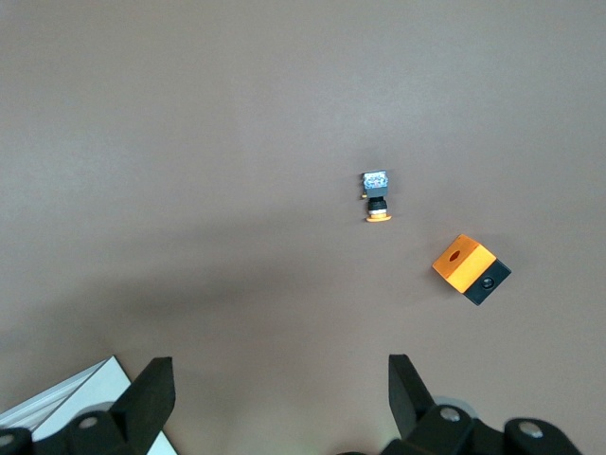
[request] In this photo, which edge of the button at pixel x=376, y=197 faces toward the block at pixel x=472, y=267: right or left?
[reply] Right
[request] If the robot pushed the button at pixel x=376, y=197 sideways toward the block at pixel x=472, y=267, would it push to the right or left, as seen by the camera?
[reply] Right
